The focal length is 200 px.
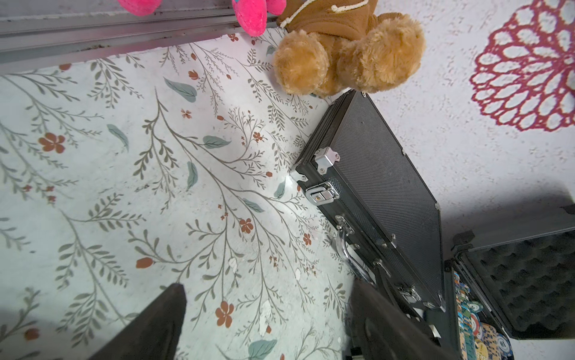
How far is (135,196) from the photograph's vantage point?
0.160m

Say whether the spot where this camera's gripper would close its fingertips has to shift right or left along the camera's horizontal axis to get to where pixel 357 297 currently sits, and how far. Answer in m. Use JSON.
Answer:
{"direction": "right", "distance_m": 0.039}

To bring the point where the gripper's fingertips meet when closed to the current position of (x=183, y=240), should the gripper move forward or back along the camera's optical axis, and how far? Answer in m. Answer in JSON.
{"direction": "forward", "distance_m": 0.075}

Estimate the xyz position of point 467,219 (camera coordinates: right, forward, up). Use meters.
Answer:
(0.457, 0.471, -0.089)

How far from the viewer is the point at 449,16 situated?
32.7cm

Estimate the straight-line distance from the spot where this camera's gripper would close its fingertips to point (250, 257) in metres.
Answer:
0.110

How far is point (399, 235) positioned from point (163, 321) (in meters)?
0.288

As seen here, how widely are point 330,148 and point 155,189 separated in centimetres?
17.7

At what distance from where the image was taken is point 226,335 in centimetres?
16.9

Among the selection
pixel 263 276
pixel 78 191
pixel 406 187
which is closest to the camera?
pixel 78 191

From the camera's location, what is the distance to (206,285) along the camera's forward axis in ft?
0.559

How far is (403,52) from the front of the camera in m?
0.203

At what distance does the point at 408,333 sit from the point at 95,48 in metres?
0.272

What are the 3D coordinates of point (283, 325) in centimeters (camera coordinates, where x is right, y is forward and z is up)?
(1.0, 20.0, -13.7)

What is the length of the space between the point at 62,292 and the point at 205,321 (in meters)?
0.095

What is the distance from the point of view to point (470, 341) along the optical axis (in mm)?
352

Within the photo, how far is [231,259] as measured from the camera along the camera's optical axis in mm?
189

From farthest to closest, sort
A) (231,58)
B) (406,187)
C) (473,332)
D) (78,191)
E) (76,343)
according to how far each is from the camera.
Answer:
(473,332), (406,187), (231,58), (78,191), (76,343)

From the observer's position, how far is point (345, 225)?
0.871ft

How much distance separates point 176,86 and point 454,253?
55.8cm

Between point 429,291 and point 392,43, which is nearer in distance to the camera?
point 392,43

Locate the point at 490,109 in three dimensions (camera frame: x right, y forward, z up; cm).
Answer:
(38.5, 35.6, 11.5)

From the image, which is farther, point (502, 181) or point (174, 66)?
point (502, 181)

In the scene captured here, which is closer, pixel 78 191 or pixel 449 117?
pixel 78 191

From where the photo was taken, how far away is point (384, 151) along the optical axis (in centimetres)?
31.7

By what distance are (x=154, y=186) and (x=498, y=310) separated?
69.3 centimetres

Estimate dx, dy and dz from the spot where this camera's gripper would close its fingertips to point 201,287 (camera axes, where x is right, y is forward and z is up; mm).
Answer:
(-60, 73, -34)
